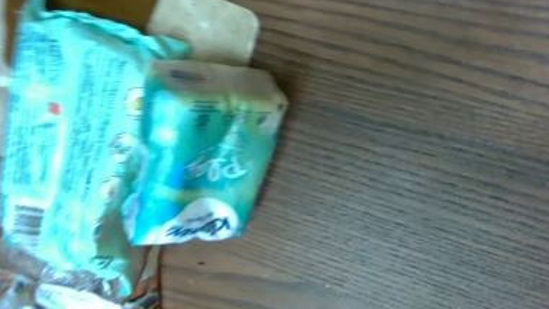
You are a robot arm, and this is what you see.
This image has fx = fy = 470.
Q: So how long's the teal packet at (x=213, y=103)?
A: 3 in
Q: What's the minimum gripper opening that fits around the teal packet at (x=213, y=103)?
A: 2 in
